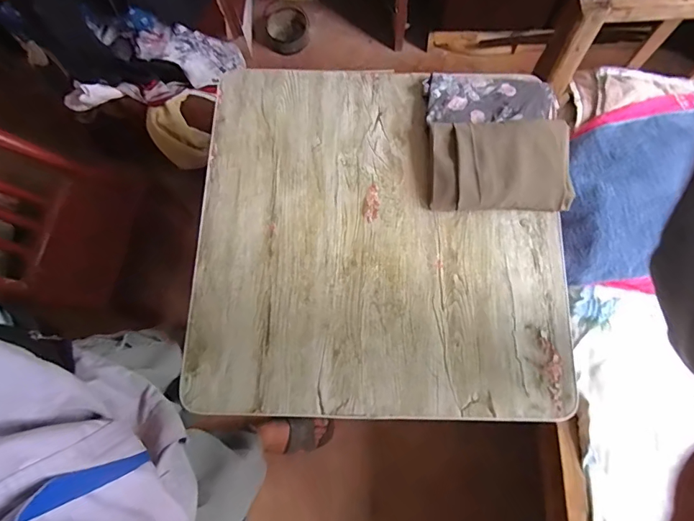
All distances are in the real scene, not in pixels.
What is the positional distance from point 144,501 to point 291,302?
0.44 metres

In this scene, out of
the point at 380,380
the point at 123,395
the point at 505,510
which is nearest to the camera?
the point at 123,395

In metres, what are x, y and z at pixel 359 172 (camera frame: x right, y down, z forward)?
(0.025, -0.169, 0.828)

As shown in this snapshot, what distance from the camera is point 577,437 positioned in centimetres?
81.5

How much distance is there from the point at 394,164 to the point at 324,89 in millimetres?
215

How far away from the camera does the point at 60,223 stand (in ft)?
3.79

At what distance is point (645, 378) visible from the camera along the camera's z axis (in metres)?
0.81

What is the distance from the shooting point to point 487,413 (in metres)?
0.70

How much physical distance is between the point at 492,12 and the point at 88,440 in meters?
1.57

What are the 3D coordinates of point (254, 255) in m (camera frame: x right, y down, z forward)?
(-0.166, -0.010, 0.793)

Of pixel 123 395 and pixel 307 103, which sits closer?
pixel 123 395

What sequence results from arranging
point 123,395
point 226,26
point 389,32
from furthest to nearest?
point 389,32, point 226,26, point 123,395

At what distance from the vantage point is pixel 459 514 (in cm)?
117.5

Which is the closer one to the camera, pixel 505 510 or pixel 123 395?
pixel 123 395

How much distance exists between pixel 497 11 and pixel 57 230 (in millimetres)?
1454

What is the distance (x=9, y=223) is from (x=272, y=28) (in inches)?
41.00

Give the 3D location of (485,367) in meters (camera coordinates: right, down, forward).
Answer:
(0.237, 0.183, 0.725)

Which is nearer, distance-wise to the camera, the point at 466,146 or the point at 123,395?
the point at 123,395

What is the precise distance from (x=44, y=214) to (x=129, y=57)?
0.46m

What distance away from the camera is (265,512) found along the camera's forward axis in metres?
1.29

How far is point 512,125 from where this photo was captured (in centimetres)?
78.3

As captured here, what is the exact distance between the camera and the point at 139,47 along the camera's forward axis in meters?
1.05

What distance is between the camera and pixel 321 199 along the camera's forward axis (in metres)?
0.82
